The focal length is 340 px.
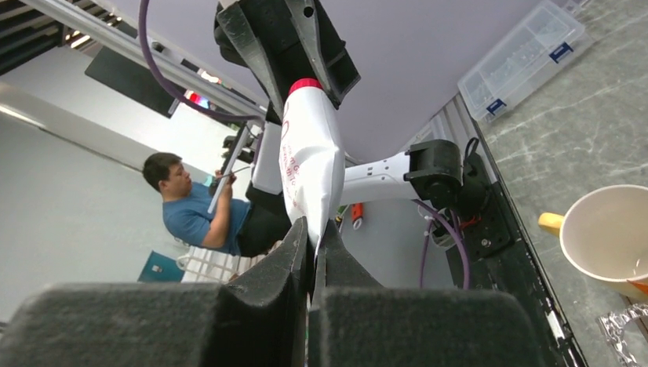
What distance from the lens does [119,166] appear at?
10.672 feet

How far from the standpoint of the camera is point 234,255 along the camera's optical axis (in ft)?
6.48

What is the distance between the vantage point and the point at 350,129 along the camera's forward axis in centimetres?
82.7

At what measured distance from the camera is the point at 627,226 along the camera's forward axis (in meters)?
0.29

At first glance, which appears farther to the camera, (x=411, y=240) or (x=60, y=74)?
(x=60, y=74)

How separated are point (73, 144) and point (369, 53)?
3430mm

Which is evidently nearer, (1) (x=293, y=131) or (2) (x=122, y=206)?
(1) (x=293, y=131)

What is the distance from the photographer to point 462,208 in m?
0.53

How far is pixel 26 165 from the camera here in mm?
2863

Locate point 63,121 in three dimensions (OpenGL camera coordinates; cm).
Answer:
(-236.9, 56.0, -310.0)

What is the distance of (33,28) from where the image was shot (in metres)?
3.22

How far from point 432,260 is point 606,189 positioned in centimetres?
34.1

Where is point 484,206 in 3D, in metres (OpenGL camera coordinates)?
(0.251, -0.036, -0.527)

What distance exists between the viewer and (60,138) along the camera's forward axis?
3.11 m

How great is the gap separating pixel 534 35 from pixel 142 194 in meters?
3.39

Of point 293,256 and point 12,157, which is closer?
point 293,256

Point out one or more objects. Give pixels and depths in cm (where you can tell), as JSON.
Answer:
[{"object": "yellow cup", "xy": [610, 231], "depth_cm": 29.9}, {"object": "clear plastic box", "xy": [524, 54]}]

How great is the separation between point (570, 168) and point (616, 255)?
178 mm
